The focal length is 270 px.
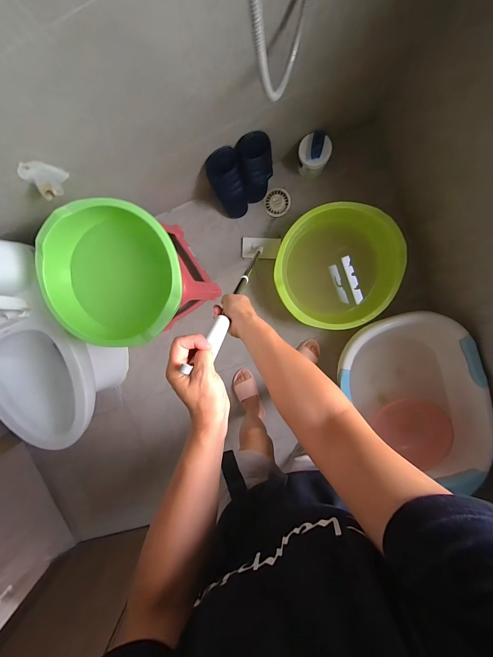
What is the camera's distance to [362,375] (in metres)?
1.196

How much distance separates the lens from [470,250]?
853mm

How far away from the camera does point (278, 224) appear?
1.170 meters

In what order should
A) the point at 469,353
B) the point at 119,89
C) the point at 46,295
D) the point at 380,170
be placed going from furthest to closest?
the point at 380,170
the point at 469,353
the point at 46,295
the point at 119,89

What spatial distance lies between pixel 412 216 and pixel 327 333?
0.575 m

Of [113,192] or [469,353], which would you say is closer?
[113,192]

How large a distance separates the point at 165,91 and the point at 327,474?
31.01 inches

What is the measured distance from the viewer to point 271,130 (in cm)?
90.5

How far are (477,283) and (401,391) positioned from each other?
20.98 inches

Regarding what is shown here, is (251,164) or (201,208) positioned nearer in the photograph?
(251,164)

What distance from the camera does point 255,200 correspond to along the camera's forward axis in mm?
1097

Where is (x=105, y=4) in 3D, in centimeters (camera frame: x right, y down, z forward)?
(-20.6, -47.4, 39.3)

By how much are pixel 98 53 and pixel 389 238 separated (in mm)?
946

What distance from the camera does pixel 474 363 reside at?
987 millimetres

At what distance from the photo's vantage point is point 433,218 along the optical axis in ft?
3.166

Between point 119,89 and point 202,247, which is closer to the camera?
point 119,89

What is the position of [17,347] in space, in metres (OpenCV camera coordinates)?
(-0.786, 0.064, 0.920)

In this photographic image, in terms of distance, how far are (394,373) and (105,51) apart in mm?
1323

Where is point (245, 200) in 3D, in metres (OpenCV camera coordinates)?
(-0.003, -0.506, 1.061)

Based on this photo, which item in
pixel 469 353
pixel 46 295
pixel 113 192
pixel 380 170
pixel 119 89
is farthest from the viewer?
pixel 380 170

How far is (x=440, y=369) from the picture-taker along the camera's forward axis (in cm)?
108.1

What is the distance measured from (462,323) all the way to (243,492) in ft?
3.331

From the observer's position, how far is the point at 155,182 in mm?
897
